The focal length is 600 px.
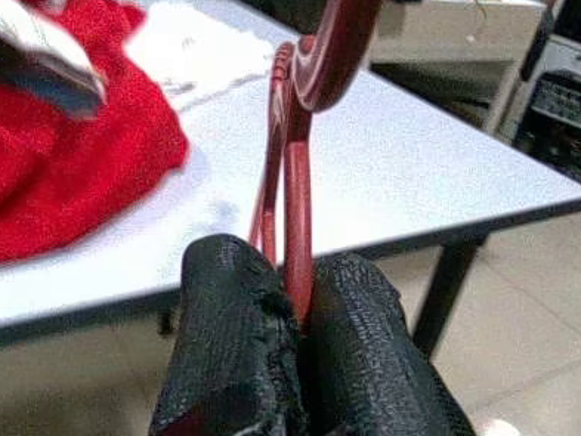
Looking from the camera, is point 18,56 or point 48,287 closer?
point 48,287

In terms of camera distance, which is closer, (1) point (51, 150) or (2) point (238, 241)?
(2) point (238, 241)

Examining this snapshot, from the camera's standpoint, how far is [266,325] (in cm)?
7.0

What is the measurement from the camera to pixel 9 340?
0.878 feet

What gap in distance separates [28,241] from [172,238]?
0.080 m

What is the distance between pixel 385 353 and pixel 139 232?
292 mm

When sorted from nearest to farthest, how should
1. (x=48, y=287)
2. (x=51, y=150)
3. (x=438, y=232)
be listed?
(x=48, y=287) < (x=51, y=150) < (x=438, y=232)

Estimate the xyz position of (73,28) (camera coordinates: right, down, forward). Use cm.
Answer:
(-20.0, -17.4, 53.5)

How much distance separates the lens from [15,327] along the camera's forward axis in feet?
0.875

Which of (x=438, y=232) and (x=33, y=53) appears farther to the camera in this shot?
(x=438, y=232)

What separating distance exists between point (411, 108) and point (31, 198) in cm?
42.7

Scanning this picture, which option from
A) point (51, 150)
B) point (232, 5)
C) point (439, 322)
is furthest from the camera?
point (232, 5)

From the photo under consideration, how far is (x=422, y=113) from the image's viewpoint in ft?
2.075

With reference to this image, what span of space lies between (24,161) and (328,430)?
301 mm

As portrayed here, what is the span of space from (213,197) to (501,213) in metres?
0.218

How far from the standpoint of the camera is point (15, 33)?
1.116 ft

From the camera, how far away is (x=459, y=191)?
483 millimetres

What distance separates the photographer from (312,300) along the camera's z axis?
8.3 centimetres

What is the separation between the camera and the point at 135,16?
675 mm

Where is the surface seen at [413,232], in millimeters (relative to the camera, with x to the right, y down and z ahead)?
(82, 10, 412)

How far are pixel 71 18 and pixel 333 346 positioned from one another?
23.37 inches

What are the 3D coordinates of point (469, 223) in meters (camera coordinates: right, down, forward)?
(0.127, 0.004, 0.442)

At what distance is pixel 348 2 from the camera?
0.063 m
